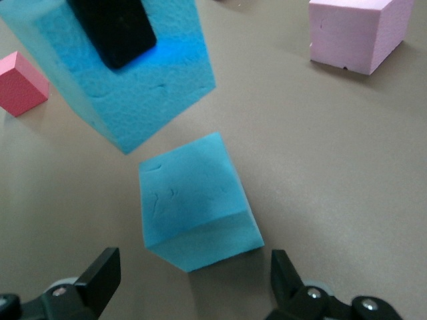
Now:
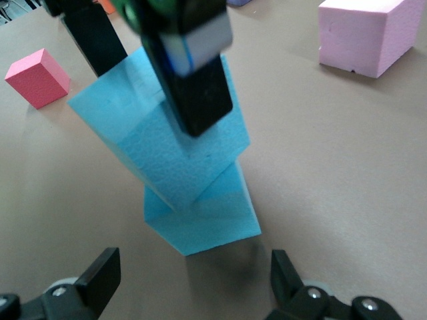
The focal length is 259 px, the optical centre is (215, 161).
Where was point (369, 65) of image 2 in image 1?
[361, 62]
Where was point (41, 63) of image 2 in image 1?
[16, 67]
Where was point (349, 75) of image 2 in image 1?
[342, 72]
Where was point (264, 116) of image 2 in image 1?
[258, 118]
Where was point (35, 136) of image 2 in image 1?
[16, 147]
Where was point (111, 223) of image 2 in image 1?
[107, 240]
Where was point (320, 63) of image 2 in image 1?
[311, 60]
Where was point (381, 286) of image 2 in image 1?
[389, 294]
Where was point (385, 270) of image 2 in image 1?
[392, 277]
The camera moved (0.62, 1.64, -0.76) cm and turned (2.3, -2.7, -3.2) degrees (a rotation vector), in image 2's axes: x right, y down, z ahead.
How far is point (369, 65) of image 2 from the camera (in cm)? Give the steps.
In image 1: (361, 62)
Lens distortion: small
With the camera's turn undone = (361, 62) rotated by (-2.3, 2.7, 3.2) degrees = (380, 80)
Shift in y = 80 - 65 = 15 px
Pixels from centre = 80 - 161 = -81 px
Depth = (focal length * move down - pixels from centre * move ahead) / shift = (259 * 1.64 - (-81) * (-0.76)) / 15 = (424.76 - 61.56) / 15 = 363.2 / 15 = 24.2 cm
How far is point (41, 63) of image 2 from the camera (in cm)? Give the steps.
In image 1: (16, 67)
Lens distortion: small
With the camera's turn undone = (16, 67) rotated by (-2.3, 2.7, 3.2) degrees = (42, 71)
Shift in y = 71 - 63 = 8 px, too small to triangulate
Depth by eye ≈ 38.9 cm
